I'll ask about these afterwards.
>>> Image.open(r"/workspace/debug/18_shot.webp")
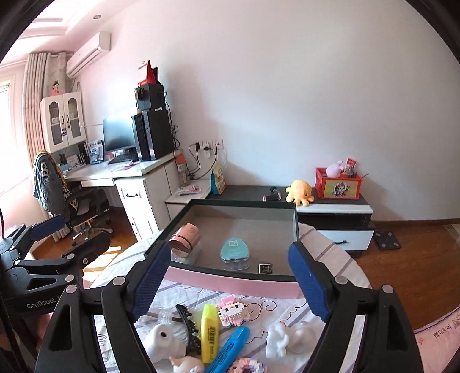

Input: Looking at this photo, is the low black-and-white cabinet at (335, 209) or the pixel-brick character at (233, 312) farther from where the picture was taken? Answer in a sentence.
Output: That would be the low black-and-white cabinet.
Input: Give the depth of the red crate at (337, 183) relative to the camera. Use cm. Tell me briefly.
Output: 108.9 centimeters or so.
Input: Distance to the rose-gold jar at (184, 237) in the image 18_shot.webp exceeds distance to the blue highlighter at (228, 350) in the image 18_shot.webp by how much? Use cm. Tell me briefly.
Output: By about 15.2 centimeters.
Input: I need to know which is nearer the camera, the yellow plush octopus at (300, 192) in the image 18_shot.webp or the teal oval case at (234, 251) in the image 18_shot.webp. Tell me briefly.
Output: The teal oval case.
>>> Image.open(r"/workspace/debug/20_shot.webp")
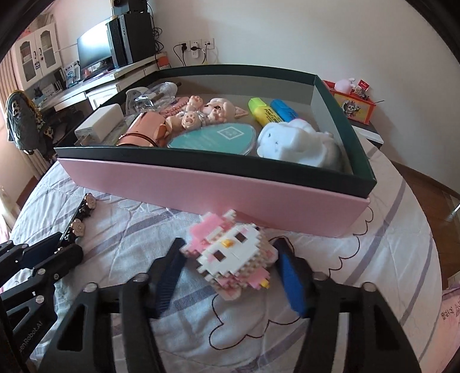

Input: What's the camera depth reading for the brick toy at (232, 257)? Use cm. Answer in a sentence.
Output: I'd estimate 9.1 centimeters.
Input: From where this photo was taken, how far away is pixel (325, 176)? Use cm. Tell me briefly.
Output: Maybe 8.3 centimeters.
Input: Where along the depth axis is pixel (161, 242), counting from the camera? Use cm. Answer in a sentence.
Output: It's roughly 11.9 centimeters from the lens.
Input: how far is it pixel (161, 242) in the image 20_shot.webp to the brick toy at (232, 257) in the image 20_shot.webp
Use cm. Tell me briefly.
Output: Around 5.7 centimeters, point to point.
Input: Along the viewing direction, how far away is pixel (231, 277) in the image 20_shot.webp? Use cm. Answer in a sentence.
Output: It's roughly 8.9 centimeters from the lens.
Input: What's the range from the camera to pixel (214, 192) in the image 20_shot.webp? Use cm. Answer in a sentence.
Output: The depth is 10.9 centimeters.
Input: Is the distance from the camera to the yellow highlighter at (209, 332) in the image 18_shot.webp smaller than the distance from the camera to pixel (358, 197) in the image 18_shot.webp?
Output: yes
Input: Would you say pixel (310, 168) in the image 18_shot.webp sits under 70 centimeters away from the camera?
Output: no
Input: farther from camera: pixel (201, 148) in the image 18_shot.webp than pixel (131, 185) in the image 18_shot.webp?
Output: yes
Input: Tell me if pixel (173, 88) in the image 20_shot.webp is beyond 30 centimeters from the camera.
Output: no
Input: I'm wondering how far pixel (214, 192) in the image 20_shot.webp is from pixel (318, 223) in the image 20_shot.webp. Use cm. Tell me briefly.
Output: ~6.9 centimeters
